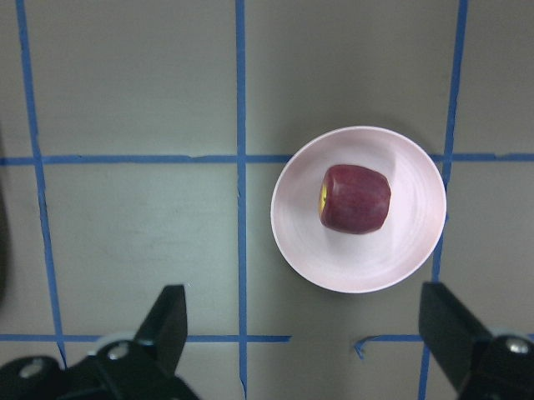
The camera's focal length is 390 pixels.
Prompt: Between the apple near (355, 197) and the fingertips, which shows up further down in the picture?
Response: In the picture, the fingertips appear further down.

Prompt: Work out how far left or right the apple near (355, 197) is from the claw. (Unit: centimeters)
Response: That's 6.4 centimeters right.

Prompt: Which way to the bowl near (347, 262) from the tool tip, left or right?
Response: Looks like right.

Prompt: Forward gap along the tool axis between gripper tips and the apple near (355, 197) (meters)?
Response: That'd be 0.233 meters.

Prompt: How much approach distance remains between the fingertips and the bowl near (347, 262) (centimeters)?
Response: About 30.8 centimeters.

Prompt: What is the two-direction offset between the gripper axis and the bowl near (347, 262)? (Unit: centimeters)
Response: Move 7.2 centimeters right and 10.6 centimeters down.

